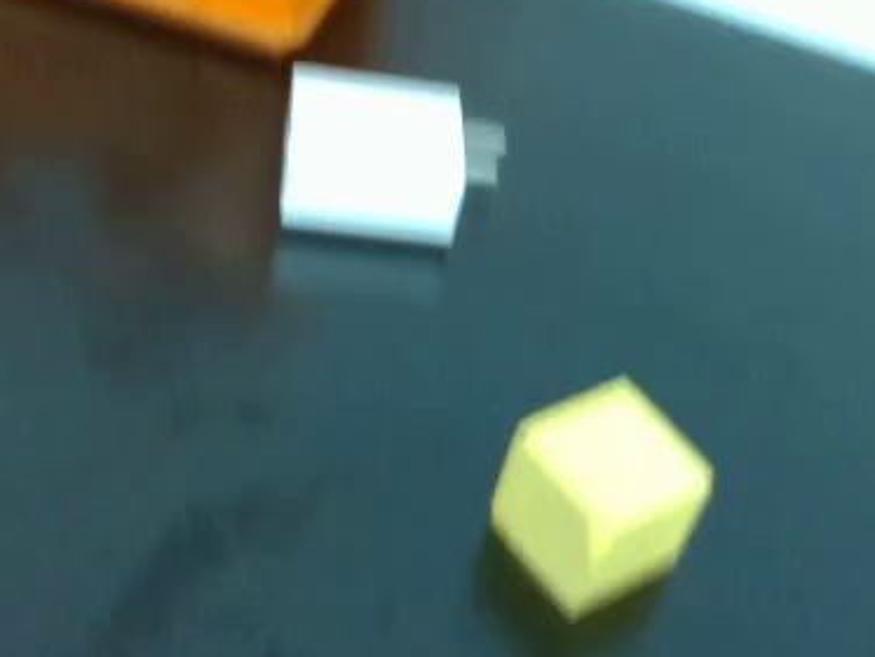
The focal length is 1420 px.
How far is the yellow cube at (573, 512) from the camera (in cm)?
37.2
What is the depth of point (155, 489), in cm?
35.5
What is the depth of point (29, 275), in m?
0.396
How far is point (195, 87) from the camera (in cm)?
48.0
